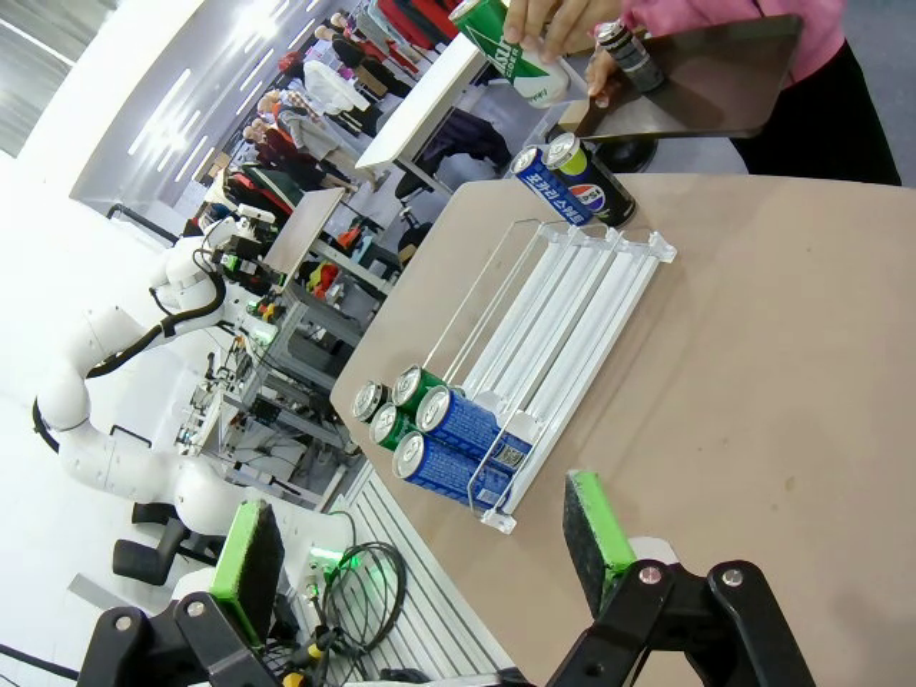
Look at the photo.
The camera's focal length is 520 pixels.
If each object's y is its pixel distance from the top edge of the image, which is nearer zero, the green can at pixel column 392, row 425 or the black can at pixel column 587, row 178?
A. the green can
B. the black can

B.

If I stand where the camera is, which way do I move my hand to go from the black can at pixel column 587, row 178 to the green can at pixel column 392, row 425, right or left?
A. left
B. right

A.

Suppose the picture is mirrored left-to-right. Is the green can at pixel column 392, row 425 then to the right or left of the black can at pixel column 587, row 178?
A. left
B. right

B.

